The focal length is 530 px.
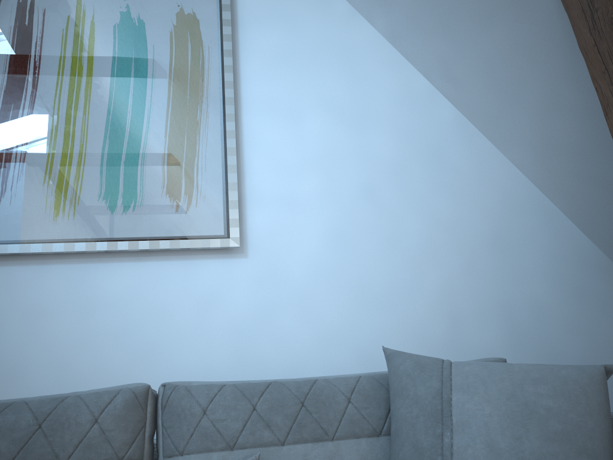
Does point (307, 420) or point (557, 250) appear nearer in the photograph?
point (307, 420)

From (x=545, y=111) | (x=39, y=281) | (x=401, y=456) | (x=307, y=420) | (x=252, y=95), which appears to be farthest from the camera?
(x=252, y=95)

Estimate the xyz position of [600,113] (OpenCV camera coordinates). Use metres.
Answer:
(1.01, -0.40, 1.82)

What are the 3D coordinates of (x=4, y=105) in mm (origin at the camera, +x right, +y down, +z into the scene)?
(-1118, -460, 1965)

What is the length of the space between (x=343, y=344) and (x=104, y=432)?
0.99 metres

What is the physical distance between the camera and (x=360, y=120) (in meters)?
2.24

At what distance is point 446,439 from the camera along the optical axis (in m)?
1.08

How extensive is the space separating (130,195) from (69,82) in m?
0.51

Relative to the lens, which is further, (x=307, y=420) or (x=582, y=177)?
(x=582, y=177)

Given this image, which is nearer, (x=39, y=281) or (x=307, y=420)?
(x=307, y=420)

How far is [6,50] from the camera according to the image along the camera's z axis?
2022 millimetres

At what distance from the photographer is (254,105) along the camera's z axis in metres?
2.18

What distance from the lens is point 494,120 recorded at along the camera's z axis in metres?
2.21

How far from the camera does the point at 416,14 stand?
213 cm

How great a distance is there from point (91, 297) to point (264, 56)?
46.9 inches

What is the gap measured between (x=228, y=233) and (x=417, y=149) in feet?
2.90

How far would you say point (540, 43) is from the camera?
1806 mm

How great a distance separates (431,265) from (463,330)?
0.28m

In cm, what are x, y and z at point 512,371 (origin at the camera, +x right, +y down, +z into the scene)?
(45, 31, 116)

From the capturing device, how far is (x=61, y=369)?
1.80m

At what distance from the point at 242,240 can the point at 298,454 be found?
954 millimetres

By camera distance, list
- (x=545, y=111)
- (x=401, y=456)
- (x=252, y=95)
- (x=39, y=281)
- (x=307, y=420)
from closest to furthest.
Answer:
(x=401, y=456)
(x=307, y=420)
(x=39, y=281)
(x=545, y=111)
(x=252, y=95)

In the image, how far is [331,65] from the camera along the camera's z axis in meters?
2.29
